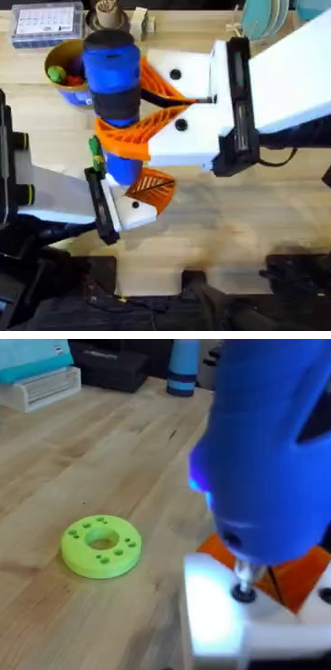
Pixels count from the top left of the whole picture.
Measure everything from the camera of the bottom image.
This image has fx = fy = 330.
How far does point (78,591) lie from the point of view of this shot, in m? 0.341
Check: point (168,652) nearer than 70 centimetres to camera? yes
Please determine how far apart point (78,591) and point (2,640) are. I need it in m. 0.078
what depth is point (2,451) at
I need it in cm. 54.3
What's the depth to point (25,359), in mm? 660
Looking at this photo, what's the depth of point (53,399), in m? 0.732
